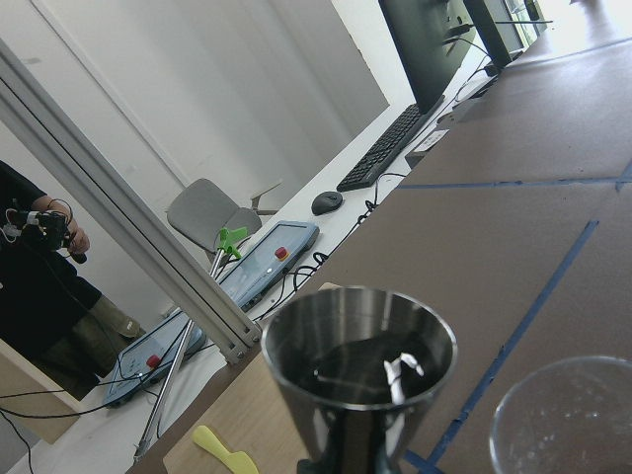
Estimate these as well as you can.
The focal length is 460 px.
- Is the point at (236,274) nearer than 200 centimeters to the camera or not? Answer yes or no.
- Yes.
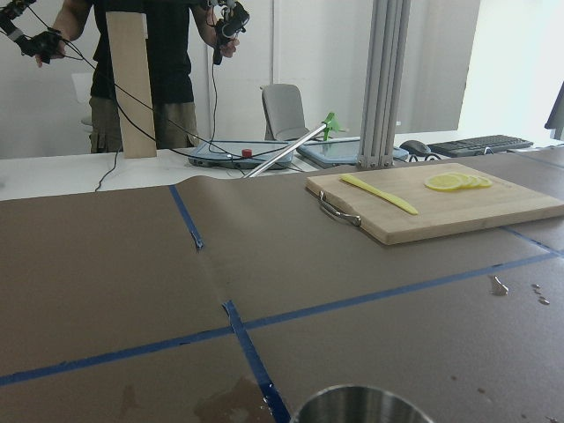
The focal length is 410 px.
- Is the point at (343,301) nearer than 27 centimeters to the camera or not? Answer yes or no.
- No.
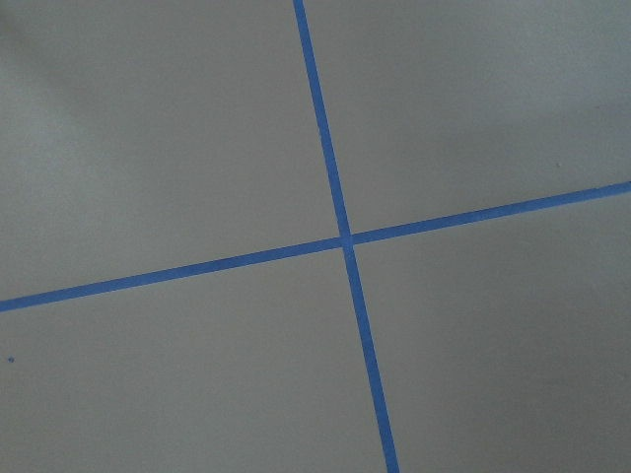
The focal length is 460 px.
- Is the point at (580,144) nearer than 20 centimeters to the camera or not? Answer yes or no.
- No.
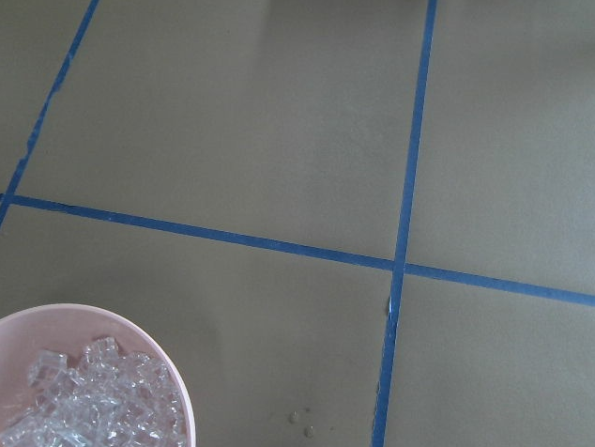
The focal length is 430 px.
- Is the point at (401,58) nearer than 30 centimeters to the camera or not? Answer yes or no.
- No.
